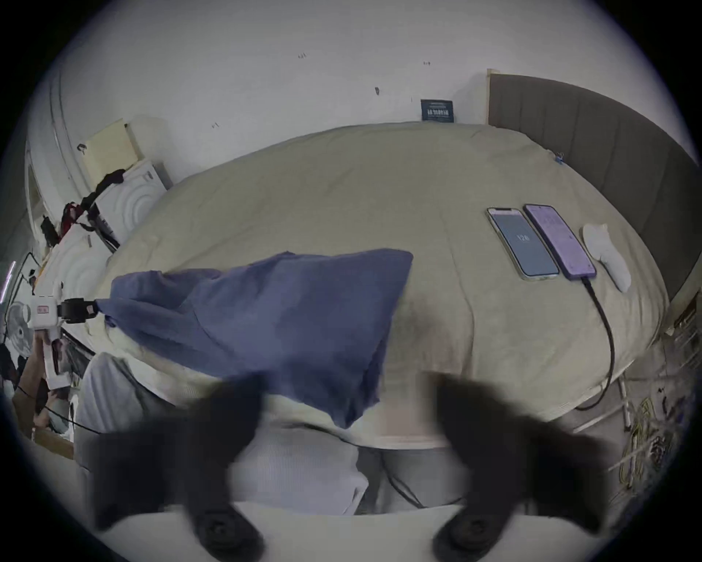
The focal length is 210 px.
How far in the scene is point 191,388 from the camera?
18.5cm

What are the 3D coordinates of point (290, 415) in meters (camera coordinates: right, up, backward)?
(-0.058, -0.128, -0.167)

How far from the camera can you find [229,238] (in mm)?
357

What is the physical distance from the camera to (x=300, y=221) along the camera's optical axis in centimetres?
34.4

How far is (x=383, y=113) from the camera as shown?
86.3 centimetres

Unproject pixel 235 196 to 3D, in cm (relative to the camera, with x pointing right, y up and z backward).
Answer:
(-31.7, 23.3, -48.5)

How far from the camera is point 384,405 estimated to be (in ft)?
0.527

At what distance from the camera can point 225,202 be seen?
47.8 centimetres

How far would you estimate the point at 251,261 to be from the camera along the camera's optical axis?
304mm

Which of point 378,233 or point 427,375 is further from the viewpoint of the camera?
point 378,233

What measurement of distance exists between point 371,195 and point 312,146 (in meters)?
0.495

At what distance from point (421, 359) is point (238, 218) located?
0.432 meters

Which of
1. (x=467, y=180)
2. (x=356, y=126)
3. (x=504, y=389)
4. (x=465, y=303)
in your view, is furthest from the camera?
(x=356, y=126)

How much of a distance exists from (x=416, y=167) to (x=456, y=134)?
39.5 cm

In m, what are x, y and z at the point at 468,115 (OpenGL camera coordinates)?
(0.647, 0.917, -0.781)

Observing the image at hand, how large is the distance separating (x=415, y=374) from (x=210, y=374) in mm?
213

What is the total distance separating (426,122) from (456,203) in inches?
32.66

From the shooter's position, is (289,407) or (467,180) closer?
(289,407)

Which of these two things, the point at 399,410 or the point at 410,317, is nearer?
the point at 399,410

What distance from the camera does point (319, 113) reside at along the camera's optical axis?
0.873m

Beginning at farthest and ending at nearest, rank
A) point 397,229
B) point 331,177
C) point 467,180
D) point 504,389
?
point 331,177 → point 467,180 → point 397,229 → point 504,389

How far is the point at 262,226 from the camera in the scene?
35.7 cm

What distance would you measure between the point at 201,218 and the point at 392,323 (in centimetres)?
55.4
